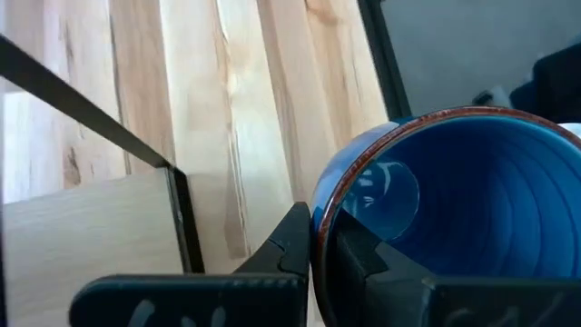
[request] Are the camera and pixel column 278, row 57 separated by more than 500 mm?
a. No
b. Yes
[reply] a
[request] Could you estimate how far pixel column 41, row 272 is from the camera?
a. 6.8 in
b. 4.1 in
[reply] a
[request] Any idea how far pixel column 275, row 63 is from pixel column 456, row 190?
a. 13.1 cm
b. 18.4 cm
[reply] b
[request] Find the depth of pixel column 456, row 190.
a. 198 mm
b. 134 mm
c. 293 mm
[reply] b
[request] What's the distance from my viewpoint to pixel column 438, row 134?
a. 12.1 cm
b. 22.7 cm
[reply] a
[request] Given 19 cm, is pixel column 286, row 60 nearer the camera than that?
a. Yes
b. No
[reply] b
